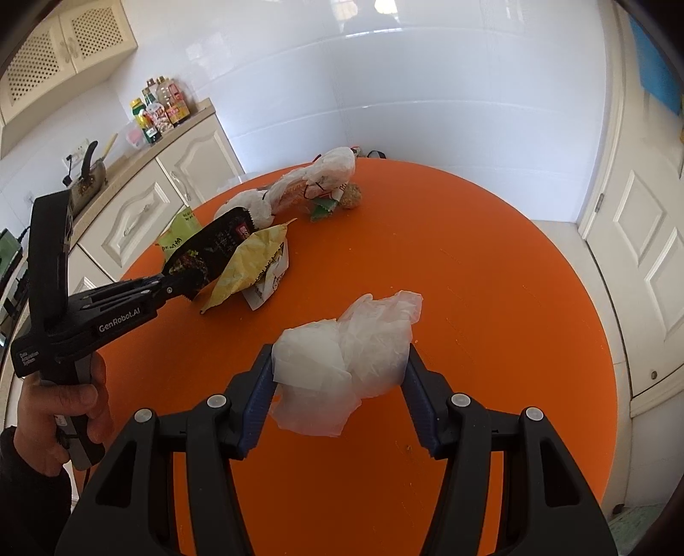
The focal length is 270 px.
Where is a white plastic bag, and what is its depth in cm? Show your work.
Position in the image: (376, 336)
Edges: (340, 347), (410, 342)
Span in the image = √((410 − 340)² + (347 − 342)²) = 70 px
Physical span ≈ 2.9 cm
Distance from the camera = focal length × physical span / span in the image = 270 × 2.9 / 70 = 11.2 cm
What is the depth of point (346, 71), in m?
0.714
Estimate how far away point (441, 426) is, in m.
0.068
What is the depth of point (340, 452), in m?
0.119
